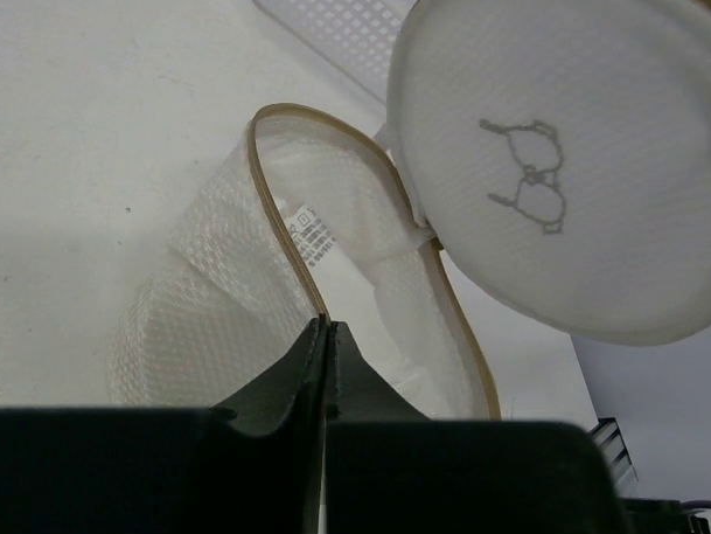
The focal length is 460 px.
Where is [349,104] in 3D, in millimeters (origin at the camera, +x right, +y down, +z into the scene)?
(-6, -165, 468)

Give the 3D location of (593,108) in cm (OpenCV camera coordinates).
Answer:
(7.5, -5.0, 14.5)

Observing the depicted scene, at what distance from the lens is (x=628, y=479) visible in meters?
0.649

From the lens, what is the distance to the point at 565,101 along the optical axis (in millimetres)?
151

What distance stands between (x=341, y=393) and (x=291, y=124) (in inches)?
5.81

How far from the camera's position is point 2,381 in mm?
204

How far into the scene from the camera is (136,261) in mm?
265

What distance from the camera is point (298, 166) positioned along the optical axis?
0.204 m

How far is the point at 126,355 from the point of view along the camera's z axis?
242mm

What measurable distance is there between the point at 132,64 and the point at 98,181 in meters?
0.096

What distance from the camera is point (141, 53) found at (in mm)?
314

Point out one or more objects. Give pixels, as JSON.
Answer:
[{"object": "laundry bag", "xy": [197, 295]}]

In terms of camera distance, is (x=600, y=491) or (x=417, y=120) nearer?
(x=600, y=491)

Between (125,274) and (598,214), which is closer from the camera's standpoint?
(598,214)

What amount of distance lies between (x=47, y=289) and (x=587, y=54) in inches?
10.07

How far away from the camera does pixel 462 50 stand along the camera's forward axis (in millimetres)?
169

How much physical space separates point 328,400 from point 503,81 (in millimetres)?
134

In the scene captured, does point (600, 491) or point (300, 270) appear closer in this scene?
point (600, 491)
